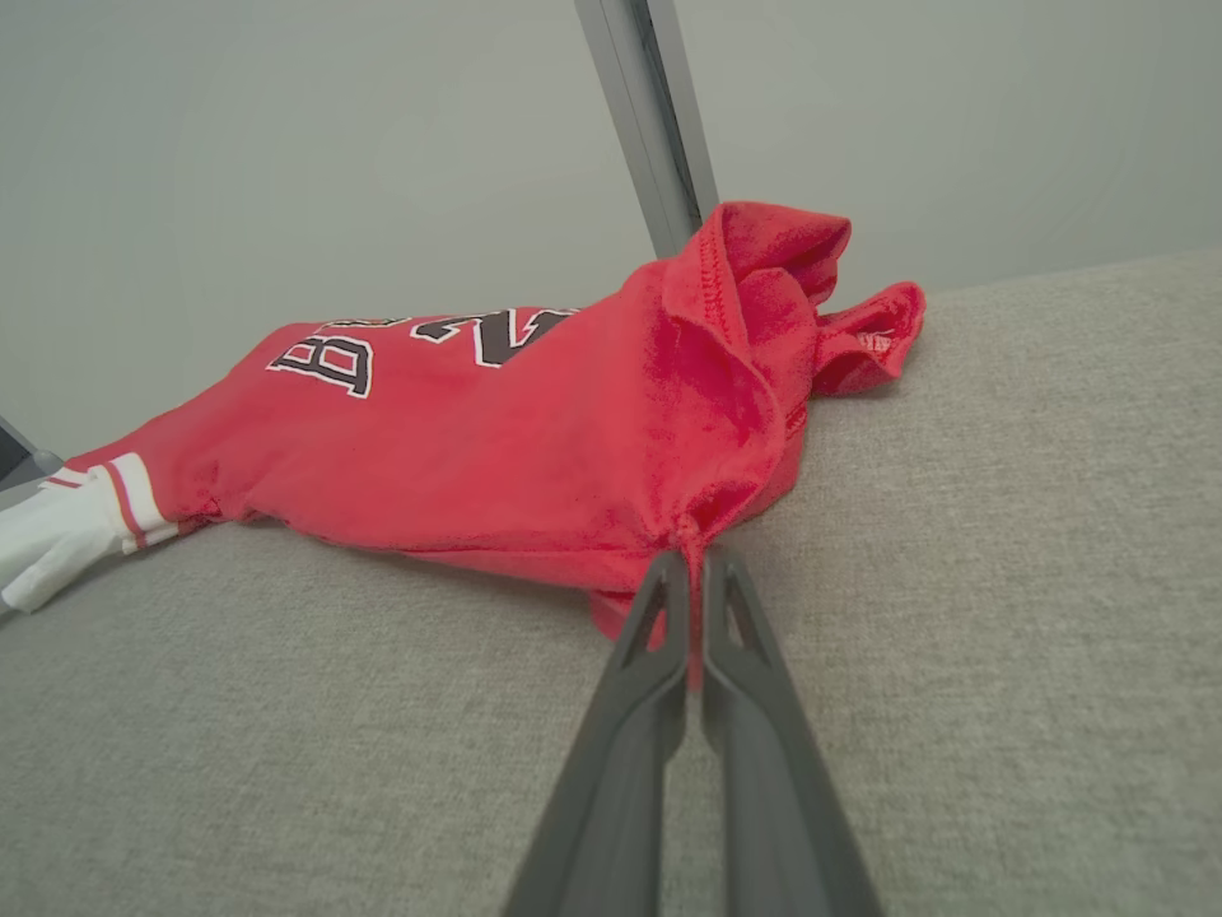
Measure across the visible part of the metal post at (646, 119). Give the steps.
Physical span ≈ 6.8 cm
Endpoints: (615, 130), (697, 104)
Span in pixels = √((697 - 615)² + (130 - 104)²) = 86 px
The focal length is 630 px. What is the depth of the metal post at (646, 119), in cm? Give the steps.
Distance = focal length · physical span / span in pixels = 630 · 6.8 / 86 = 49.8 cm
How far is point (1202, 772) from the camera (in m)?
0.09
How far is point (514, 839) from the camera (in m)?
0.12
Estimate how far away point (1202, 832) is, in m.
0.09
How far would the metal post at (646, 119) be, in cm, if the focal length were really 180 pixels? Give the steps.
Distance = focal length · physical span / span in pixels = 180 · 6.8 / 86 = 14.2 cm
